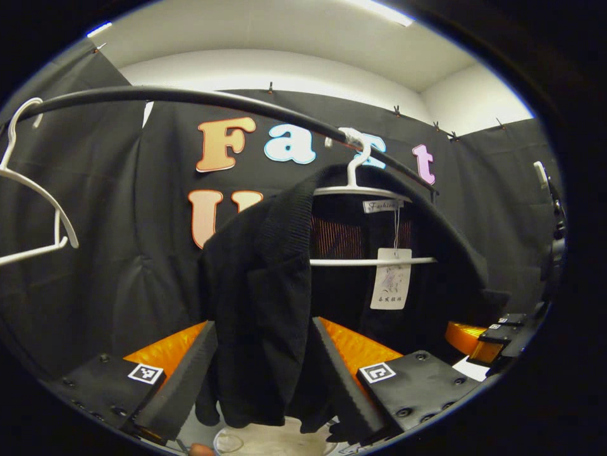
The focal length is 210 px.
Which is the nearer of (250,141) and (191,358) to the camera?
(191,358)

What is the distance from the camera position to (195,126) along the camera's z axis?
75.2 cm

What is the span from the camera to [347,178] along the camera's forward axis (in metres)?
0.241

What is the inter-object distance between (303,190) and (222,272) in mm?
148

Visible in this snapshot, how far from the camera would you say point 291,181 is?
79.4 cm

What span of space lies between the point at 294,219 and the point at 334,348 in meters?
0.142

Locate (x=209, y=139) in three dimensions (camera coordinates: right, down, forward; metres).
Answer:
(-0.400, -0.456, 0.753)

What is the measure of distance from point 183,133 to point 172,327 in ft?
3.607

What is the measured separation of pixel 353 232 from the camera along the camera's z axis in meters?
0.250

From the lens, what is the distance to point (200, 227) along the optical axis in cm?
74.3

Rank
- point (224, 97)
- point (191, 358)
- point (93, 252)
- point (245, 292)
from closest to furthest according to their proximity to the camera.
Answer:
point (191, 358)
point (224, 97)
point (245, 292)
point (93, 252)

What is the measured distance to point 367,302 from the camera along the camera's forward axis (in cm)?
24.9

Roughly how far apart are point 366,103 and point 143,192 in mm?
1357

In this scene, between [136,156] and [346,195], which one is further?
[136,156]

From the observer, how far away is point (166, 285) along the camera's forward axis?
73.6 centimetres

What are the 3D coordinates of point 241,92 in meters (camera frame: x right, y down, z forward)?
(-0.295, -0.869, 0.859)

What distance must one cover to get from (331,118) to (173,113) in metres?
0.843

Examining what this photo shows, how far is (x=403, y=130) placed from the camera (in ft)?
3.182

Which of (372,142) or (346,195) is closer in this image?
(346,195)

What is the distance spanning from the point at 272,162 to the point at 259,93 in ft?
1.835

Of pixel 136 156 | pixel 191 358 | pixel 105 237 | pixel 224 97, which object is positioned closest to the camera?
pixel 191 358

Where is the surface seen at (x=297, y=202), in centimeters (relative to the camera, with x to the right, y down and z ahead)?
(-0.6, -2.9, 20.7)

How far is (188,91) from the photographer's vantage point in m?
0.114
